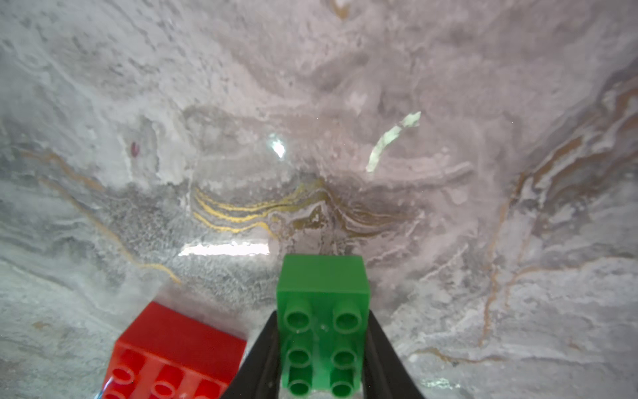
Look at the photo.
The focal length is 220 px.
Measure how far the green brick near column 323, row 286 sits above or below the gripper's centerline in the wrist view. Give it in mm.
Up 30 millimeters

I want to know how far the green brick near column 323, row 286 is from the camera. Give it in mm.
74 millimeters

